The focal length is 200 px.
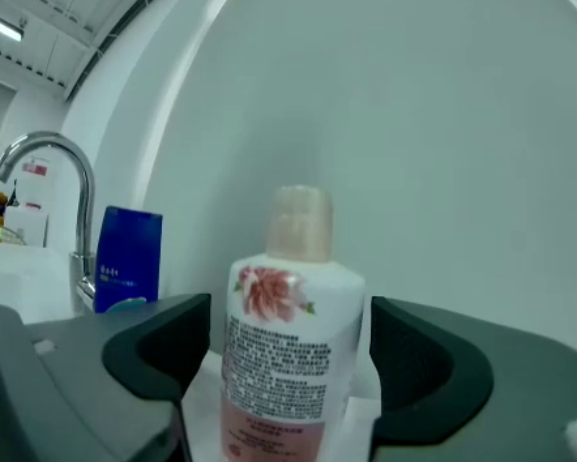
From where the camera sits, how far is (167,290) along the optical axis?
1.342ft

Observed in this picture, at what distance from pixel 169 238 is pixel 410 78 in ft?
1.94

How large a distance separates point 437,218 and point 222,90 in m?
0.54

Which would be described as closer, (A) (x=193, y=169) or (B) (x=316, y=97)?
(B) (x=316, y=97)

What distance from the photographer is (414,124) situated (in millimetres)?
245

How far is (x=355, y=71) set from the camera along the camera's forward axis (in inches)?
11.14

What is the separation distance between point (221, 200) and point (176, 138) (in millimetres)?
274

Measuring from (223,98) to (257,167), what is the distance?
9.38 inches

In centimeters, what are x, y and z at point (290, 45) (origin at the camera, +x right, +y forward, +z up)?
(0.6, 34.5, 43.4)

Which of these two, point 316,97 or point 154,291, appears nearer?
point 154,291

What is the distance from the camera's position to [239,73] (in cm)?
39.5

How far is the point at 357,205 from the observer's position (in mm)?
275

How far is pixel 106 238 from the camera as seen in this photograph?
0.12 metres

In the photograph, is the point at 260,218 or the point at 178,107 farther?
the point at 178,107

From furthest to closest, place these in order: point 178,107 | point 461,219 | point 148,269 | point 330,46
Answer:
point 178,107
point 330,46
point 461,219
point 148,269

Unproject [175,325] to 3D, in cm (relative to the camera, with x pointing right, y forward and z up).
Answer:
(-3.9, 6.1, -3.4)

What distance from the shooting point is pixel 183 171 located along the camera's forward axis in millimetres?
430

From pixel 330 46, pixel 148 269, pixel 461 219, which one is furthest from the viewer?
pixel 330 46

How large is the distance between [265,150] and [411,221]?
26.9 cm

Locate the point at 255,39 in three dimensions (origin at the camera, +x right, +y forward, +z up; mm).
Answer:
(-92, 392, 523)

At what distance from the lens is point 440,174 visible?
230mm

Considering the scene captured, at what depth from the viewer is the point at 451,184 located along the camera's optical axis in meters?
0.22

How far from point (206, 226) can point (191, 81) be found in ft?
1.62
